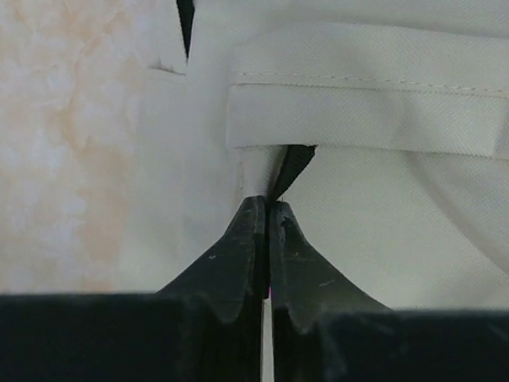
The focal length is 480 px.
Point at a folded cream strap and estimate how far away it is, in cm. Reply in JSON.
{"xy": [474, 114], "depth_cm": 14.9}
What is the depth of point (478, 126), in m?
0.148
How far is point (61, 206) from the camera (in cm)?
32.8
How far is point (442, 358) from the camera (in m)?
0.031
